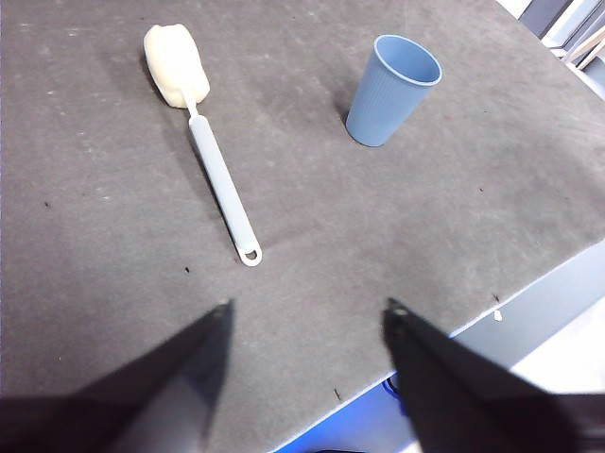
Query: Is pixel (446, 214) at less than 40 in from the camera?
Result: Yes
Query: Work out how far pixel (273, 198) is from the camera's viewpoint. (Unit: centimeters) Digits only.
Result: 43
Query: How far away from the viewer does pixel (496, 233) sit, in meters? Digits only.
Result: 0.52
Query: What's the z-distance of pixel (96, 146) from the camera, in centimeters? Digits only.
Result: 40
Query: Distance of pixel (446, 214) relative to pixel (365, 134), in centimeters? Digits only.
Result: 14
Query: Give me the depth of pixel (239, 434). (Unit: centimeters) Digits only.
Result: 30
